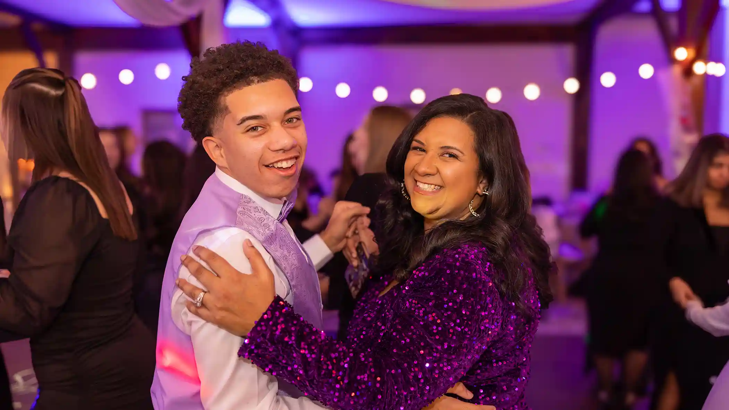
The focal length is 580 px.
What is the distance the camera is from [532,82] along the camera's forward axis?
8.27 meters

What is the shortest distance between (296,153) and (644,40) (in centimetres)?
814

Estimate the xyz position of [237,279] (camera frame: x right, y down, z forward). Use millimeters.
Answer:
(-241, 142, 1106)

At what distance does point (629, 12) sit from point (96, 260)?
8.14 m

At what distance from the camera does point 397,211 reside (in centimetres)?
180

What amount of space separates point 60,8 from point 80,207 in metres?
7.06

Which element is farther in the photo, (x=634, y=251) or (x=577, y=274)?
(x=577, y=274)

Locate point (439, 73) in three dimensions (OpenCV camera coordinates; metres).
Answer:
(1.08, -1.89, 8.38)

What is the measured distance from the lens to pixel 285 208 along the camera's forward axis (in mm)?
1397

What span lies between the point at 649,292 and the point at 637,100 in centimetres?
521

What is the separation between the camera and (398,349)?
115 centimetres

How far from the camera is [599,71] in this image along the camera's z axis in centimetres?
812

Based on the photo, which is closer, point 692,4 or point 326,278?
point 326,278

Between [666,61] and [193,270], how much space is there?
8.30 m

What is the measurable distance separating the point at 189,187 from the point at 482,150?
1.23m

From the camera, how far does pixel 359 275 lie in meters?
1.89

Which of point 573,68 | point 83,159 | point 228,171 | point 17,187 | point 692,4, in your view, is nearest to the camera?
point 228,171

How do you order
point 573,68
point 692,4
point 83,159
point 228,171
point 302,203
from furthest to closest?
point 573,68 → point 692,4 → point 302,203 → point 83,159 → point 228,171

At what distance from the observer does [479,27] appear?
8305mm

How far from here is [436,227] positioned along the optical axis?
4.71ft

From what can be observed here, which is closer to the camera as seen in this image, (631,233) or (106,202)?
(106,202)

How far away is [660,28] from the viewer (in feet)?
20.9

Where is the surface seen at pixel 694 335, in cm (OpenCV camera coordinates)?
(164, 65, 289)
